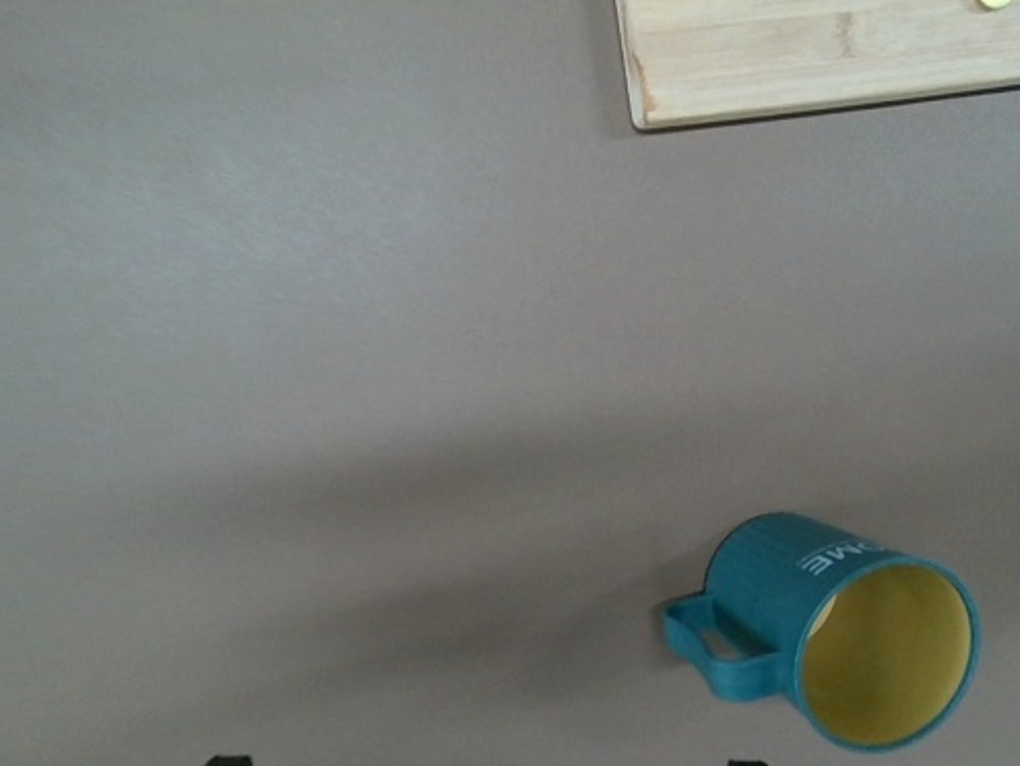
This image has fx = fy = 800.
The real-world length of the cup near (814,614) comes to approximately 116 millimetres.
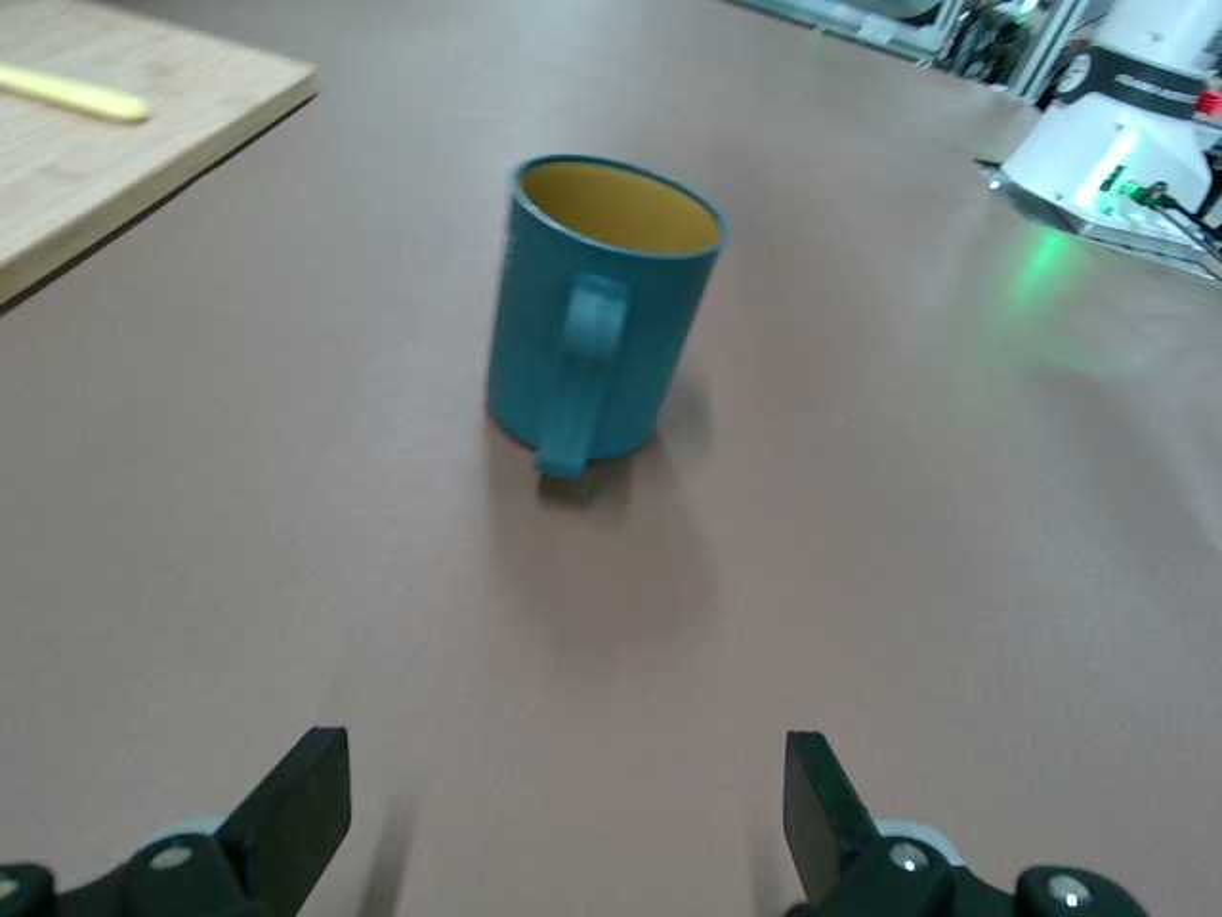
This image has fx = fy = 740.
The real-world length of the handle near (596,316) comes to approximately 71 millimetres.
